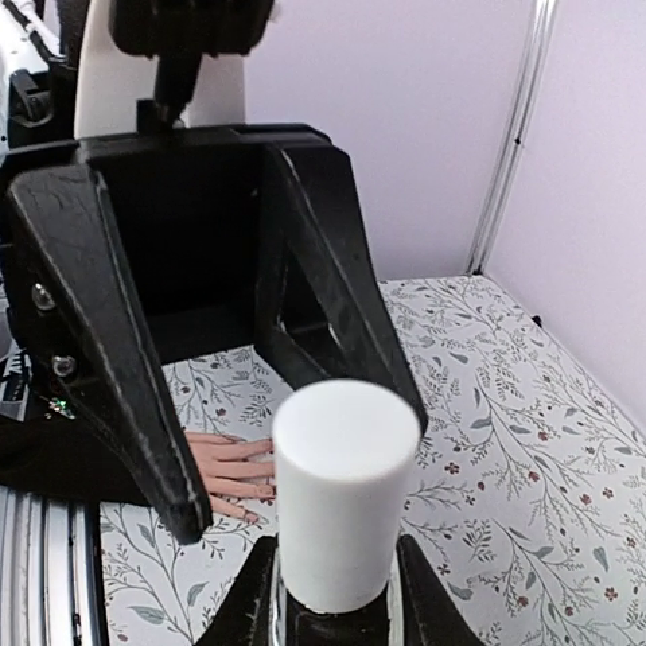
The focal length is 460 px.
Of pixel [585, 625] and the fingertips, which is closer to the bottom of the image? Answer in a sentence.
Pixel [585, 625] is nearer the bottom of the image than the fingertips.
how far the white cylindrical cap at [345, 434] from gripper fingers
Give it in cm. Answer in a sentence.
The distance from the fingertips to the white cylindrical cap at [345, 434] is 6.4 cm.
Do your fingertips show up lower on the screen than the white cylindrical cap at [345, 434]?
Yes.
